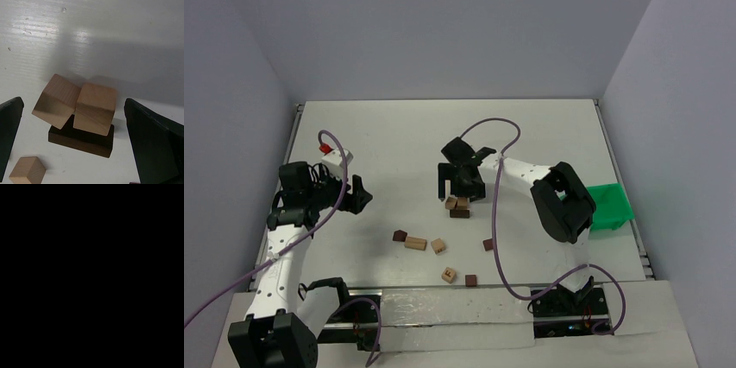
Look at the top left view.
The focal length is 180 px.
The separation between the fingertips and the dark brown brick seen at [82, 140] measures 3.9 cm.
